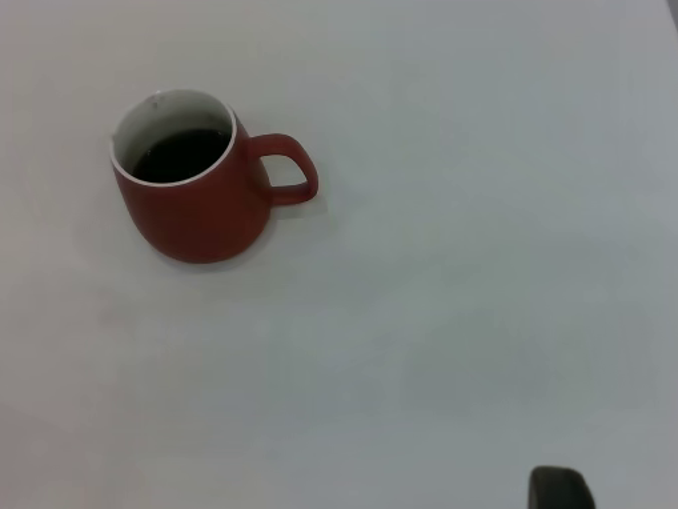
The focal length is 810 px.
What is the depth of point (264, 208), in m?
0.560
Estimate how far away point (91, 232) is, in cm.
57.1
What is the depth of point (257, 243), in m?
0.564
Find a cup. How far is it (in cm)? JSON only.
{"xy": [193, 207], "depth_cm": 50.2}
